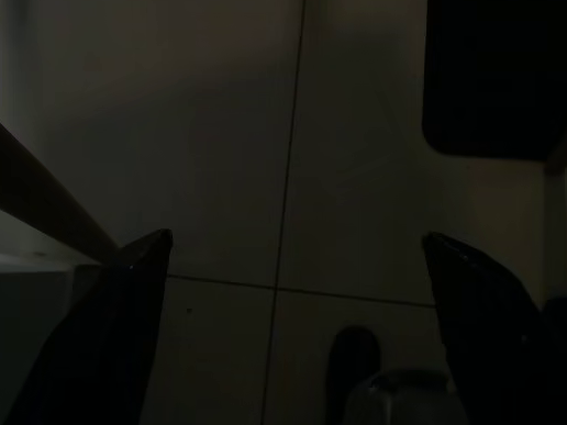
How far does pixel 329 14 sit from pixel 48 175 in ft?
1.688

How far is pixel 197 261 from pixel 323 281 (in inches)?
7.29

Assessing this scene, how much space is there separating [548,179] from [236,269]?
462mm

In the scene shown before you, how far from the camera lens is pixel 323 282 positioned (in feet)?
2.071

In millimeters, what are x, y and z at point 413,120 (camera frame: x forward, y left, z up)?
(656, -193, 138)

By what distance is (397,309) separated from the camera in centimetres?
62.2

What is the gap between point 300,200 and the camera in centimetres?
64.8

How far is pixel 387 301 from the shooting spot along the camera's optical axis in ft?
2.047

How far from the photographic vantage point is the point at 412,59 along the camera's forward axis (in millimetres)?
665

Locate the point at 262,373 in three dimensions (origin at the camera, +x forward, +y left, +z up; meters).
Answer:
(0.620, 0.030, -0.225)

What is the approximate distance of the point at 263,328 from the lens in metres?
0.628

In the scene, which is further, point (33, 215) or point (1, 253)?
point (1, 253)

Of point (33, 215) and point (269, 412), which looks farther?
point (269, 412)

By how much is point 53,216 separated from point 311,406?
434 millimetres

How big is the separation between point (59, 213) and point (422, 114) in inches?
20.25

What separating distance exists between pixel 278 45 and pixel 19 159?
0.487 meters

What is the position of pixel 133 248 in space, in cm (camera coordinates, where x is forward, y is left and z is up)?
(9.7, 3.3, -0.8)

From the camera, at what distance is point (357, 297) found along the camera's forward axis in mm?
626

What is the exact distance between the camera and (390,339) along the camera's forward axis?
617mm

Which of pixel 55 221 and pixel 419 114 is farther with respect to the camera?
pixel 419 114

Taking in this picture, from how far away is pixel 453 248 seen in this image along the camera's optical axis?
104 millimetres
